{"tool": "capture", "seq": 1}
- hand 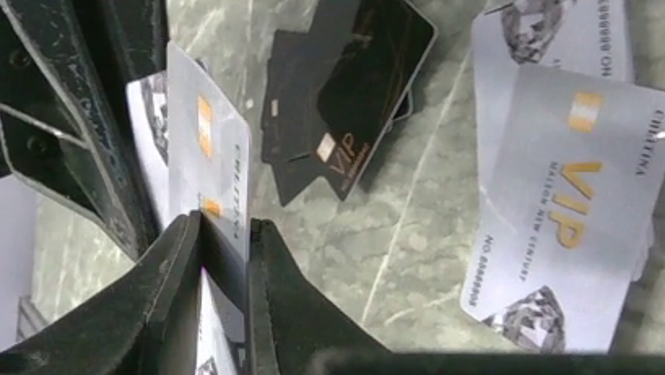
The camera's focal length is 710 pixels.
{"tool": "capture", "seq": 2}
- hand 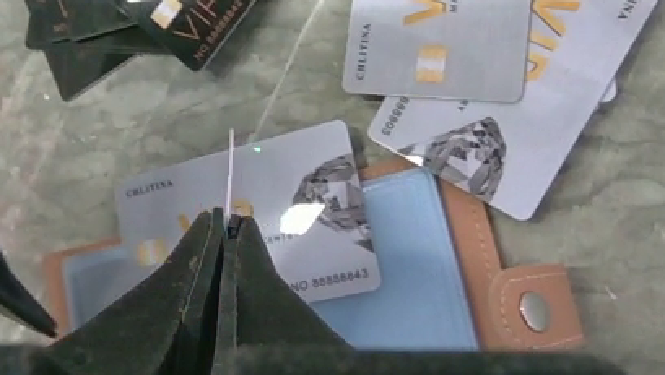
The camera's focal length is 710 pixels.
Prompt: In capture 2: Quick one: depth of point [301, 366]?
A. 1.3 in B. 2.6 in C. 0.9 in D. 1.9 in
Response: A.

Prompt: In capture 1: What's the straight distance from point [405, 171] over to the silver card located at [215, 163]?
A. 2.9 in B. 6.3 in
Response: B.

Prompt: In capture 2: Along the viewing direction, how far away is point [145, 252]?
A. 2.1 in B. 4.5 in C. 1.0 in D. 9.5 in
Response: D.

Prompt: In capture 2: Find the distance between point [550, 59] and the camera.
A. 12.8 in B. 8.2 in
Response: B.

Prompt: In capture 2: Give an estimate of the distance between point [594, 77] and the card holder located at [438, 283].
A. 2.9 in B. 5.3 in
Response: A.

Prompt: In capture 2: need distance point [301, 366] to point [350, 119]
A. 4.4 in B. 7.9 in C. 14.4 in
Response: B.

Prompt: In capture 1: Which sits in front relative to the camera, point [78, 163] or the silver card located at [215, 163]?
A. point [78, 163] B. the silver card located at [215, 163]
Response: B.

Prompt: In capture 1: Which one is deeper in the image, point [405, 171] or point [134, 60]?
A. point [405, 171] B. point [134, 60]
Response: A.

